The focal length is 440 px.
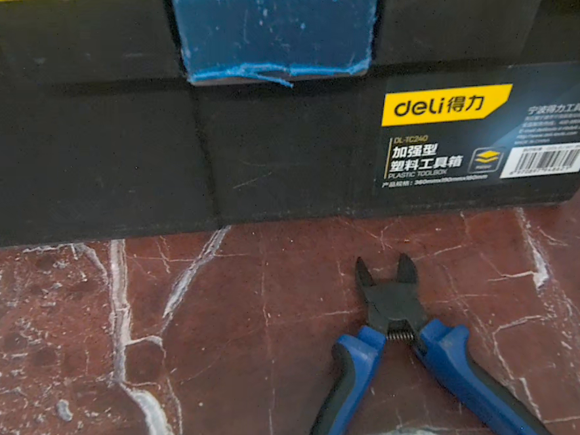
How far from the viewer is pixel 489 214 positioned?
9.84 inches

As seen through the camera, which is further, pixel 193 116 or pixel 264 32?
pixel 193 116

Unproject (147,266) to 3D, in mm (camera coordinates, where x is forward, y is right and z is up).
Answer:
(235, -75, -24)

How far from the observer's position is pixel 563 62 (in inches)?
6.85

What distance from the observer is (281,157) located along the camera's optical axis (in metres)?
0.20

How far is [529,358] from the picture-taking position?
0.644 feet

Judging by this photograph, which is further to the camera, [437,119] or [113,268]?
[113,268]

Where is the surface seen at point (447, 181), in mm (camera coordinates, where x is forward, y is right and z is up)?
(224, 80, 17)

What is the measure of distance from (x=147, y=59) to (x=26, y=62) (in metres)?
0.04

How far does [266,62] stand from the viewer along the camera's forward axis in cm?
15.3

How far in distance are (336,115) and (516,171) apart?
10.3 cm

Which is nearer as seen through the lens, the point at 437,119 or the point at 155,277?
the point at 437,119

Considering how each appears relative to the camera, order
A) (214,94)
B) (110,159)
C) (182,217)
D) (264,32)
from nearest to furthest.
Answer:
1. (264,32)
2. (214,94)
3. (110,159)
4. (182,217)

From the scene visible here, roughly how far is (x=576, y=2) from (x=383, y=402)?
158 mm

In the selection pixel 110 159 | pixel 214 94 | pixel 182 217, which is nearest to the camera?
pixel 214 94

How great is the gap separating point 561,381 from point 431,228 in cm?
9.1

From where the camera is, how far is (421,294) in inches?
8.60

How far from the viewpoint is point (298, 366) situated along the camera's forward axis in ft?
0.65

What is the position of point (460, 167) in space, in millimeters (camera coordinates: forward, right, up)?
(217, 84, 23)

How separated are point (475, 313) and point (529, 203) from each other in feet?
0.24

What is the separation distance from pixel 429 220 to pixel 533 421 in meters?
0.11

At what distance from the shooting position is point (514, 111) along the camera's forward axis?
19.3 cm

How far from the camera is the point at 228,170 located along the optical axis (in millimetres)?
207
